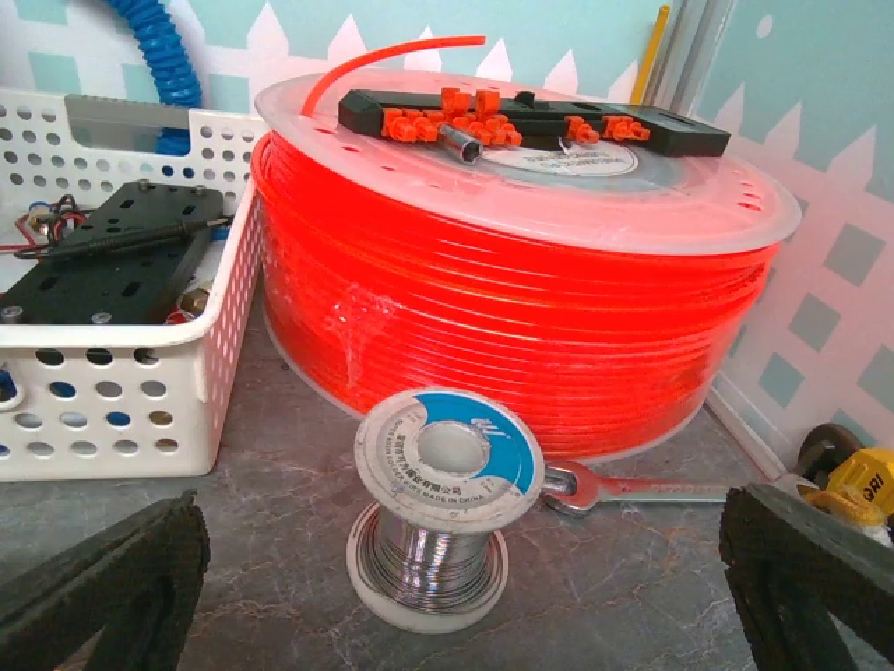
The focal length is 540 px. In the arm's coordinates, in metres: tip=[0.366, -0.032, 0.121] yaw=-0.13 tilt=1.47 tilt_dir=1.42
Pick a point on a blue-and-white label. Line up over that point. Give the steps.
Blue-and-white label: at (482, 455)
Going straight down, the gripper lands: below the image
Error right in the image ~ 0.019 m
Error up in the image ~ 0.066 m
Image right, in the arm's axes = (cos(yaw), sin(yaw)) = (cos(-0.13), sin(-0.13)) = (0.992, -0.130)
Image up, in the arm's axes = (-sin(yaw), cos(yaw)) = (0.130, 0.992)
Move = error right * image right + error up * image up = 0.019 * (0.992, -0.130) + 0.066 * (0.130, 0.992) = (0.027, 0.063) m
Target = tip + move = (0.366, -0.032) + (0.027, 0.063) = (0.393, 0.031) m
Length of the move = sqrt(0.027**2 + 0.063**2) = 0.069 m
Already lined up (within 0.02 m)? 0.069 >= 0.02, so no
